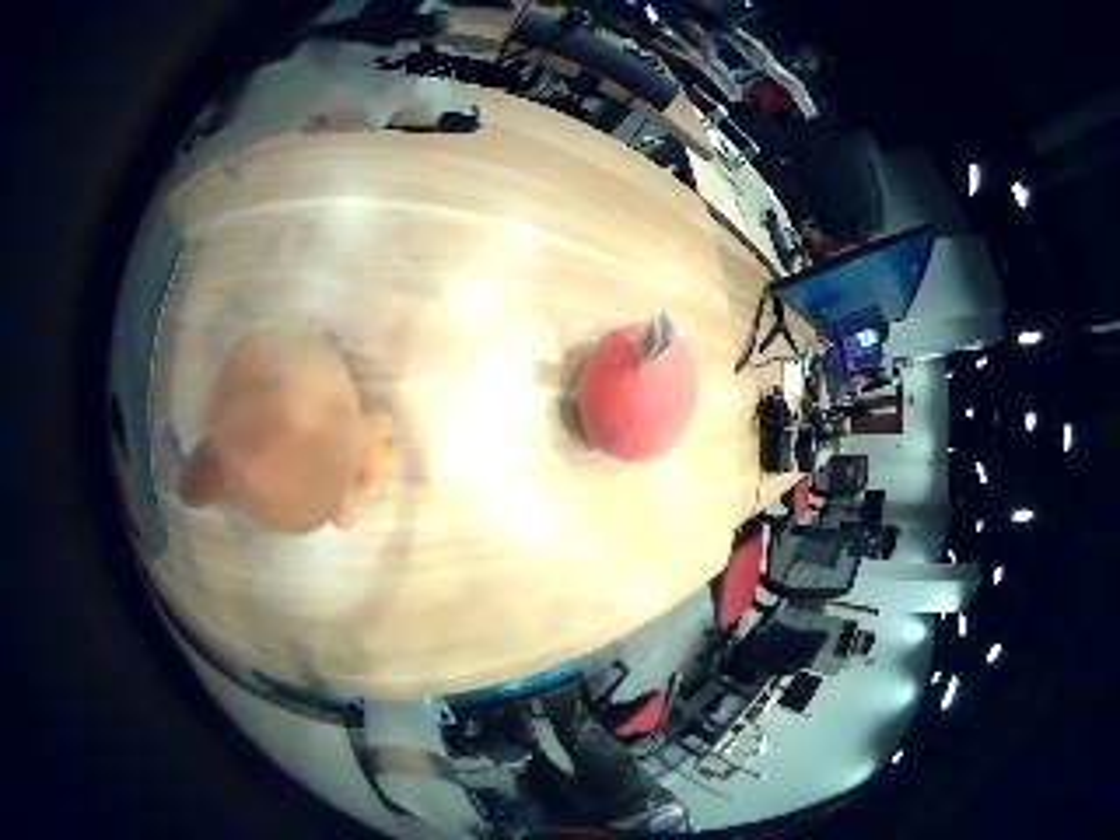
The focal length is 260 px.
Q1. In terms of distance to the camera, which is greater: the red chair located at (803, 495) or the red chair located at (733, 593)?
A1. The red chair located at (803, 495)

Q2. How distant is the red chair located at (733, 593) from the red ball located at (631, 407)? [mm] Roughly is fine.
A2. About 1334 millimetres

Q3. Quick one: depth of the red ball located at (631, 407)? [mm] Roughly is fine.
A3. About 189 millimetres

